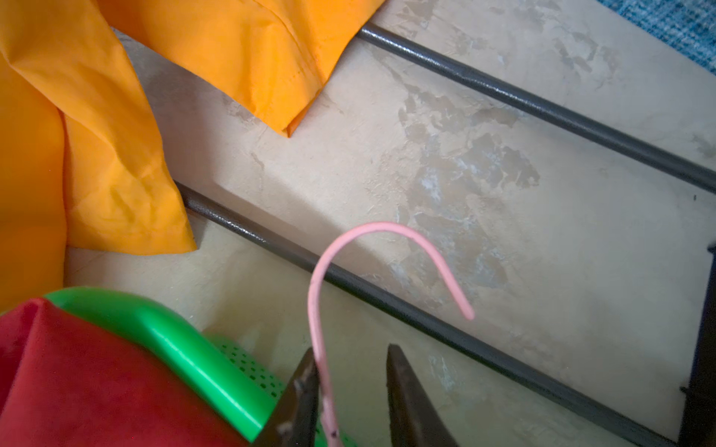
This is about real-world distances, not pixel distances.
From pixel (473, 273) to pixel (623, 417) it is 12.3 cm.
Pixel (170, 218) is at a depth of 18.0 cm.
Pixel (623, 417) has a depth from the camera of 16.7 cm.
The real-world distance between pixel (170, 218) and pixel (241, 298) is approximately 7.4 cm.
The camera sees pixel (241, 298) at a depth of 19.1 cm.
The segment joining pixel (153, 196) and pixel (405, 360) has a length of 18.4 cm.
